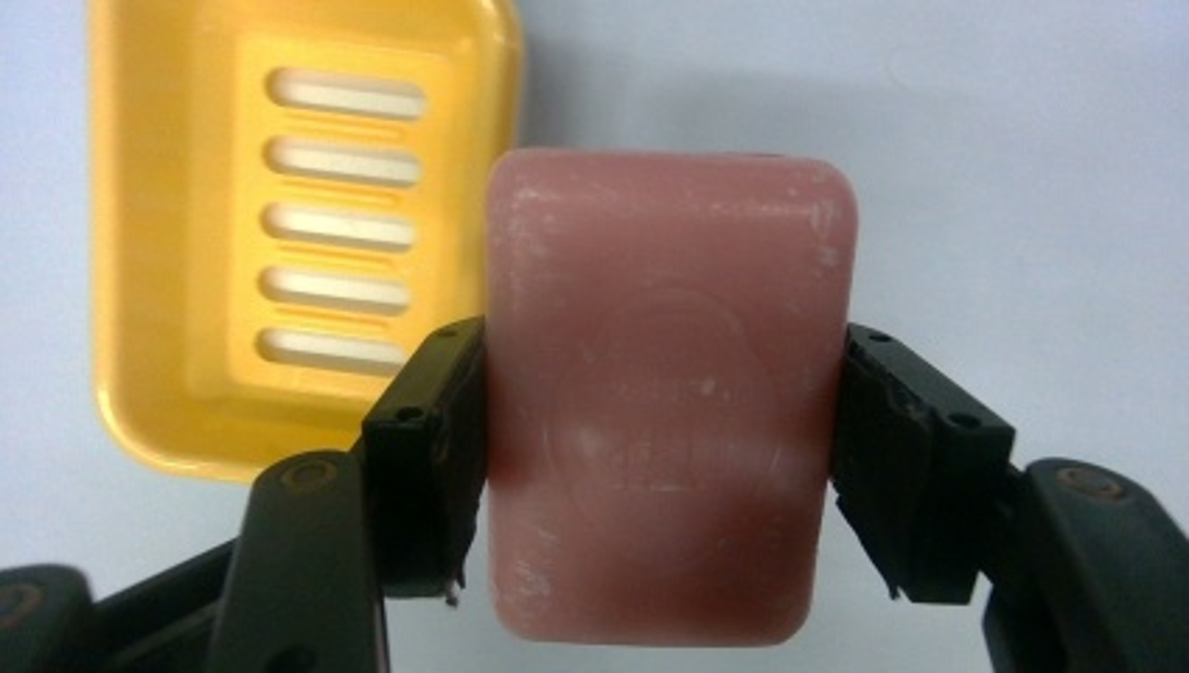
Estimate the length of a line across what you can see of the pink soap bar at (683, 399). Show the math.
True size ≈ 4.5 cm
Edges: (489, 394), (831, 403)
Size in pixels = √((831 − 489)² + (403 − 394)²) = 342 px
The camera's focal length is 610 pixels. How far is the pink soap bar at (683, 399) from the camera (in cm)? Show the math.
Distance = focal length × true size ÷ size in pixels = 610 × 4.5 ÷ 342 = 8.0 cm
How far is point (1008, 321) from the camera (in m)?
0.177
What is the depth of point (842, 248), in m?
0.075
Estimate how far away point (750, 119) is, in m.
0.167
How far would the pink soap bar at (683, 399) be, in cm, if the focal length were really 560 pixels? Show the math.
Distance = focal length × true size ÷ size in pixels = 560 × 4.5 ÷ 342 = 7.4 cm
